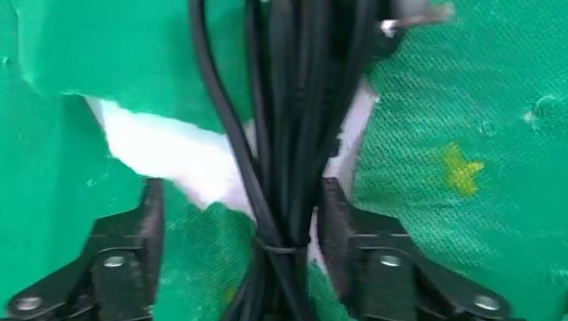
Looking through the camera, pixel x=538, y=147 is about 17.4 centimetres away.
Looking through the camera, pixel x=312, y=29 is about 14.3 centimetres away.
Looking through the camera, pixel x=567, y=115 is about 17.3 centimetres away.
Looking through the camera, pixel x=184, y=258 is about 18.9 centimetres away.
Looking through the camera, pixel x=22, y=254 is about 19.3 centimetres away.
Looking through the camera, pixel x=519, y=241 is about 17.7 centimetres away.
